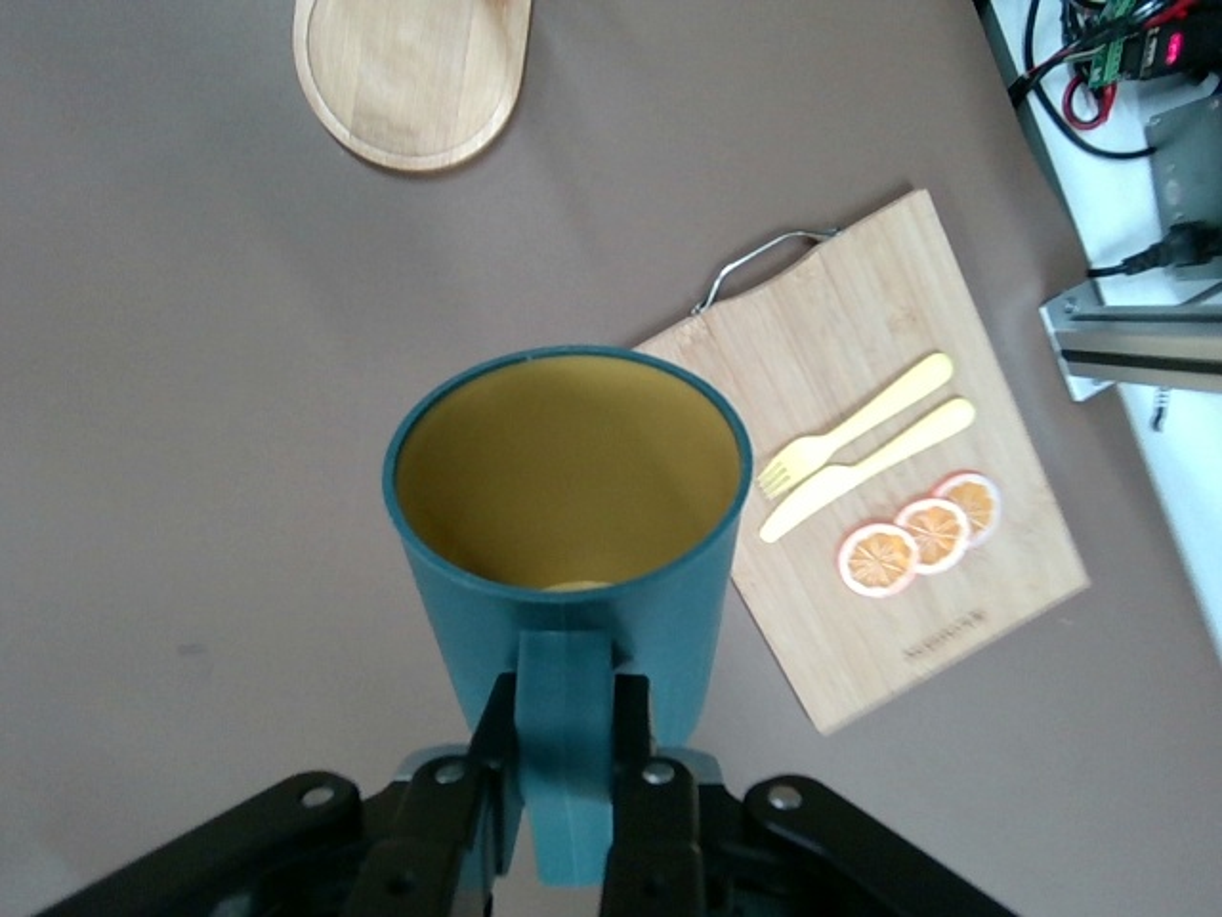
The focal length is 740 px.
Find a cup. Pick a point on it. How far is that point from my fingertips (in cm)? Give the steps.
Where the fingertips would meet: pixel (570, 746), depth ≈ 16.4 cm
Cup: pixel (566, 482), depth ≈ 20.8 cm
Forward = object depth - fingertip depth = 20.8 - 16.4 = 4.4 cm
Right of the fingertips ≈ -0.4 cm
Down from the fingertips ≈ -5.8 cm
Total distance = √(forward² + right² + down²) = √(4.4² + (-0.4)² + (-5.8)²) = 7.3 cm
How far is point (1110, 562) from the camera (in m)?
0.581
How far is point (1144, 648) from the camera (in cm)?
60.1
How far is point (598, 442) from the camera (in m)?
0.200
